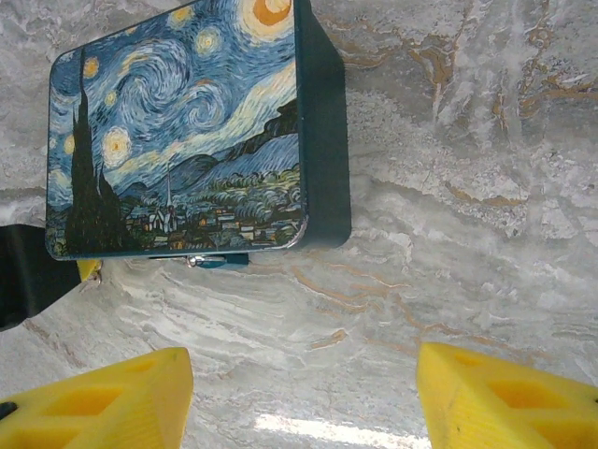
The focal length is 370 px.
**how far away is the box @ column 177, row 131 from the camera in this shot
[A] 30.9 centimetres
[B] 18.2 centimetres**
B

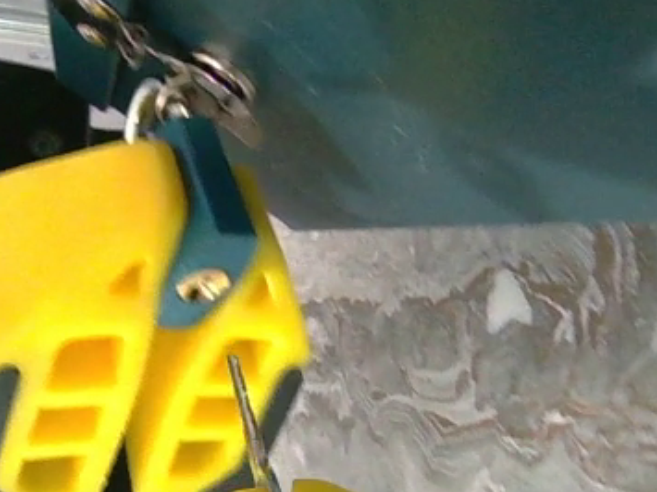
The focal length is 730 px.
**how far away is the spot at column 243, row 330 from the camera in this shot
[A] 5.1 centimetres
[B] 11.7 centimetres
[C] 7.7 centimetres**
B

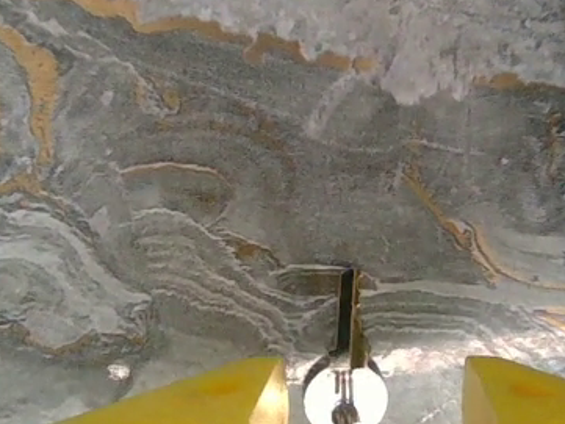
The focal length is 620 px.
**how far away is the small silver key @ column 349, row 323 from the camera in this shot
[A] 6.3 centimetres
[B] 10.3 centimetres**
B

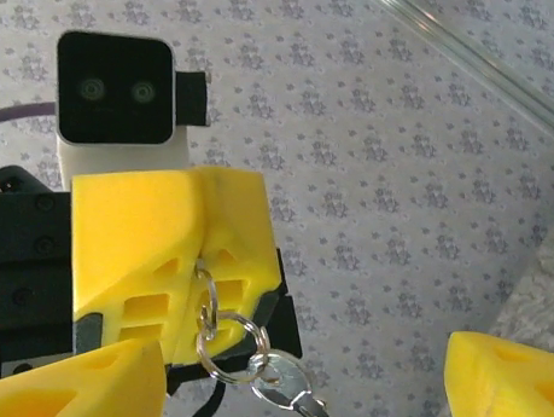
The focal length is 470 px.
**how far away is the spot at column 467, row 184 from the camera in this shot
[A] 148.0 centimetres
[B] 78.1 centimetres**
B

